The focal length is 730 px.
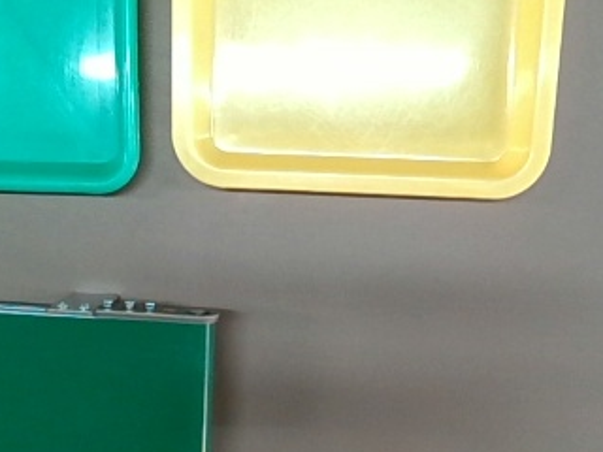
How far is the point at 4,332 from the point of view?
1.621 ft

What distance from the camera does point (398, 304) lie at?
550mm

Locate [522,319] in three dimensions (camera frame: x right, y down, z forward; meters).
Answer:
(0.169, 0.071, 0.547)

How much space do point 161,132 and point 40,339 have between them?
0.171 meters

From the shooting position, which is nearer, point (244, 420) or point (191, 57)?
point (191, 57)

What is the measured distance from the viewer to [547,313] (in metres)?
0.546

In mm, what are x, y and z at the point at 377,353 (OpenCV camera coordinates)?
(59, 98, 554)

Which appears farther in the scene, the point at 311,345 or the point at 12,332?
the point at 311,345

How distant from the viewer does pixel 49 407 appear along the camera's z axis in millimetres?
499

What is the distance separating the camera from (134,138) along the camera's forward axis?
0.529 metres

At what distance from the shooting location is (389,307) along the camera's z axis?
0.551m

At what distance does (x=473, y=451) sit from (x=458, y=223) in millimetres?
181

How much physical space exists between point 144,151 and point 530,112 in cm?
28.1

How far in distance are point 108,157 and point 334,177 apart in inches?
6.60

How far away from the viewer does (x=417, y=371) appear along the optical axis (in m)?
0.554

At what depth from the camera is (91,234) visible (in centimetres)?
55.6

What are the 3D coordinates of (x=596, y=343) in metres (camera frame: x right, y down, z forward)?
(0.226, 0.090, 0.546)

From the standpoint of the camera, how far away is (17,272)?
561mm

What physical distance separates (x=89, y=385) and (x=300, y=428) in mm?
167

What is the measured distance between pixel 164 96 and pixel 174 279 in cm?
13.5

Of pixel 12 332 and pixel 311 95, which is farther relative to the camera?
pixel 311 95
